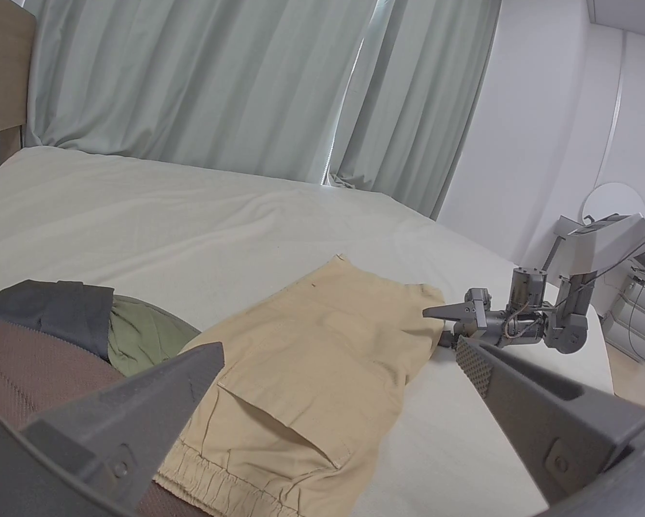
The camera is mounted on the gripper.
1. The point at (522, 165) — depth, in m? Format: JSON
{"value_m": 1.63}
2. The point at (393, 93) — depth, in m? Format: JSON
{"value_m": 1.29}
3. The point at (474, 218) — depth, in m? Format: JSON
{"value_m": 2.00}
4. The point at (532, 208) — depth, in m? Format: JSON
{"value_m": 1.65}
